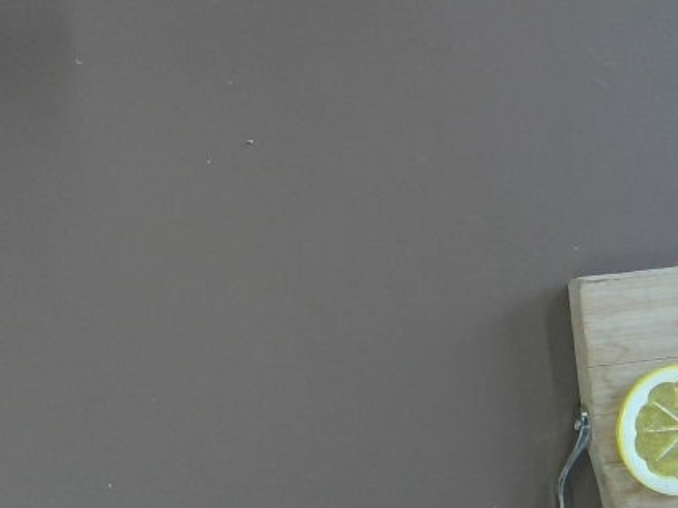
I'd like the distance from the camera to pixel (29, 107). 0.354 m
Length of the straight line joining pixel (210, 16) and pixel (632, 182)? 0.221 m
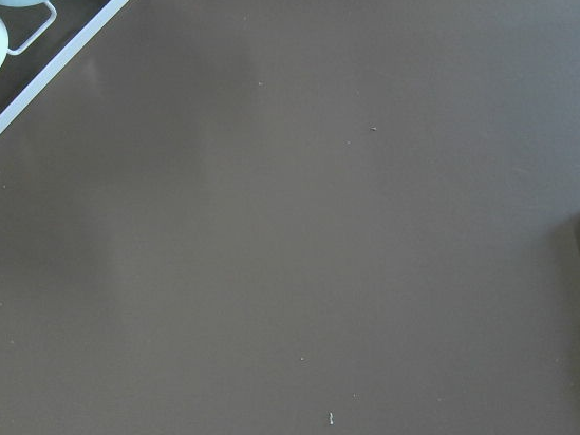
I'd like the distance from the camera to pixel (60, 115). 0.350 m
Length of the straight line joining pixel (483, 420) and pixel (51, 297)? 0.311 m
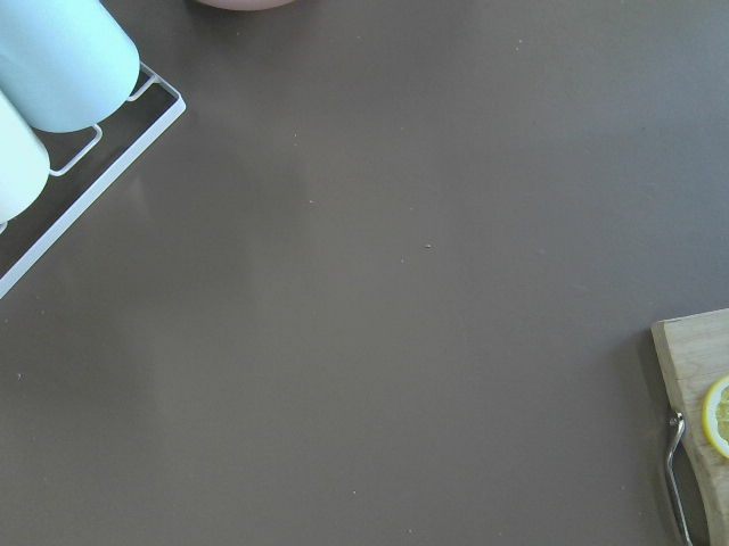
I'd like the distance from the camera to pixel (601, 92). 0.417 m
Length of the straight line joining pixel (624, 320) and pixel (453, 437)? 0.151 m
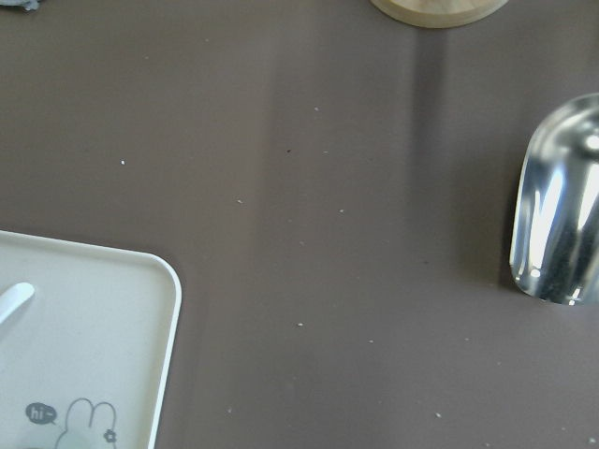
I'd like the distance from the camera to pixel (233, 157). 0.370 m
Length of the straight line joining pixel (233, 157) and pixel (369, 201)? 0.121 m
